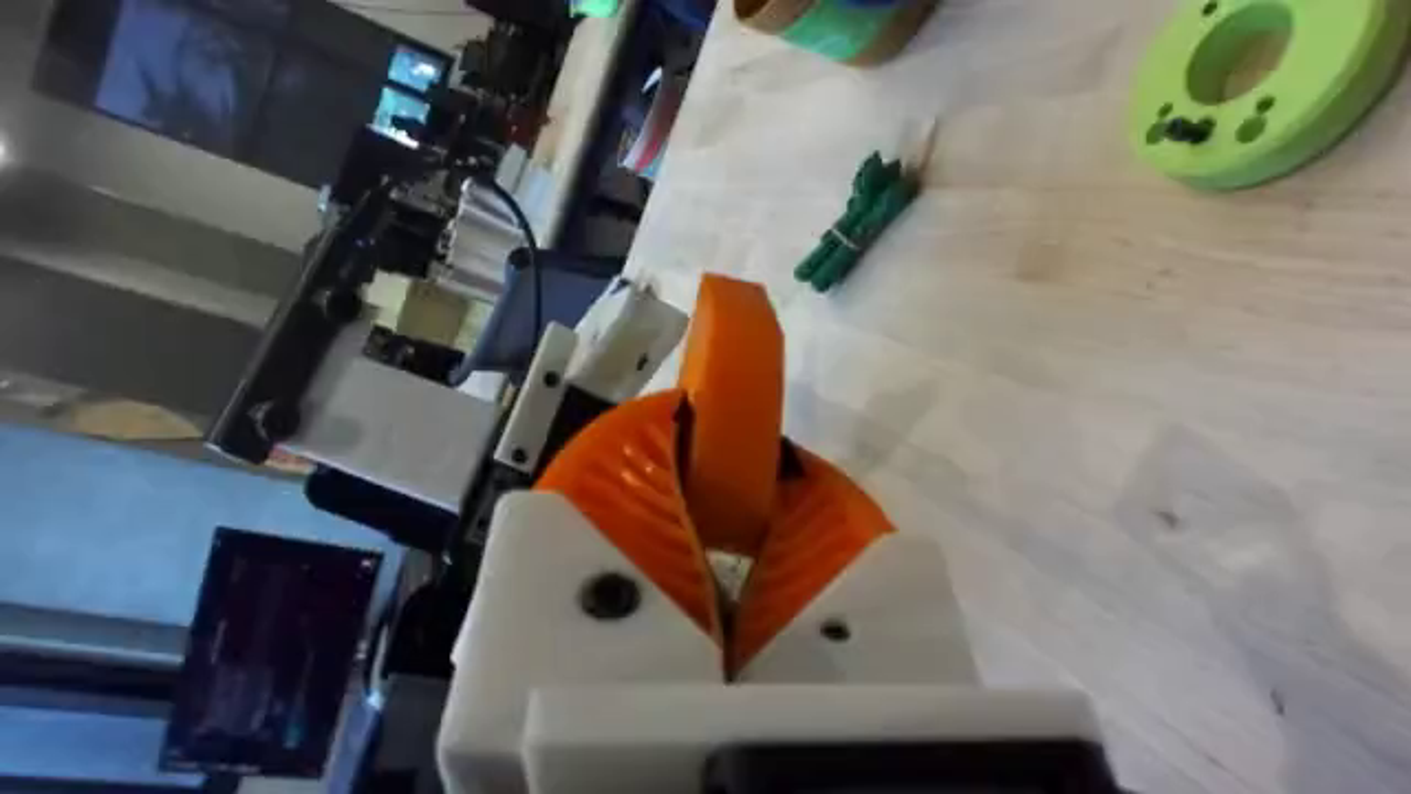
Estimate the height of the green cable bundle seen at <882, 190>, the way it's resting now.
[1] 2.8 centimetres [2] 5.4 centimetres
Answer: 1
